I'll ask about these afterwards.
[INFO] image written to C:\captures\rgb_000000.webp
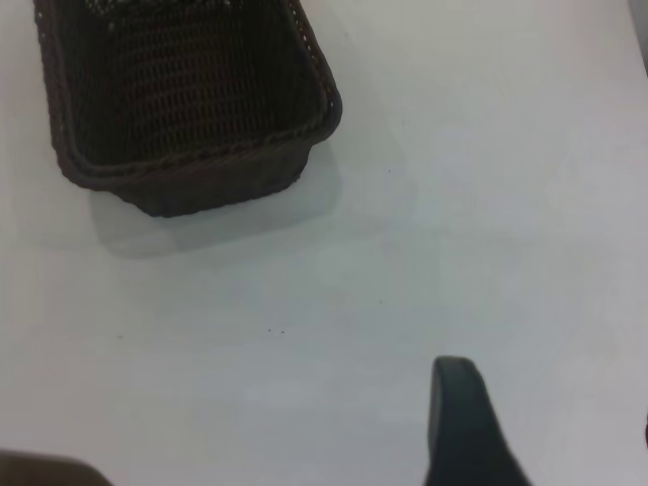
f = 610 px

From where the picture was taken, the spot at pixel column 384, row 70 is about 59.6 cm away.
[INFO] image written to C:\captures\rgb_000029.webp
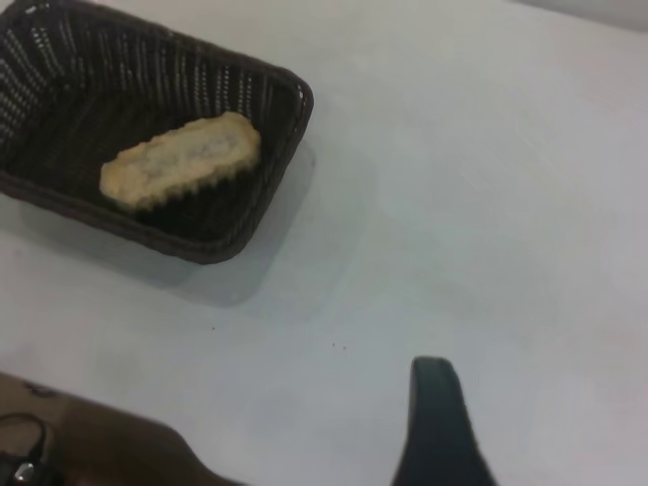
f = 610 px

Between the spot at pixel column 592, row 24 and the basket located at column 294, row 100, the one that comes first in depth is the basket located at column 294, row 100.
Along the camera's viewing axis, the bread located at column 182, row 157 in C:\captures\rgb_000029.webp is 53.6 cm out.
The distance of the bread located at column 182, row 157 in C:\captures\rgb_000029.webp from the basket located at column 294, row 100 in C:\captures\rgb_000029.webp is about 10.8 cm.
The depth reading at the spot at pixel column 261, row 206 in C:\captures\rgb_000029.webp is 48.5 cm.
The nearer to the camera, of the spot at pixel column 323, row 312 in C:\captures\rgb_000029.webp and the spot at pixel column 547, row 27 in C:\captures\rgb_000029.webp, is the spot at pixel column 323, row 312 in C:\captures\rgb_000029.webp.
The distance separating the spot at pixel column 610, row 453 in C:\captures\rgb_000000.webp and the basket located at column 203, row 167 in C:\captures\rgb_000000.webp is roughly 33.3 cm.
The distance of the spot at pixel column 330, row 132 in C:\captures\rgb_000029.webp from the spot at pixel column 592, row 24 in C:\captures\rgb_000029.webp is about 33.6 cm.
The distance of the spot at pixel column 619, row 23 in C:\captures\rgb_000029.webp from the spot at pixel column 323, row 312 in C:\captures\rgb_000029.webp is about 49.0 cm.
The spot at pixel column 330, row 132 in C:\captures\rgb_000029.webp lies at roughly 63.2 cm from the camera.
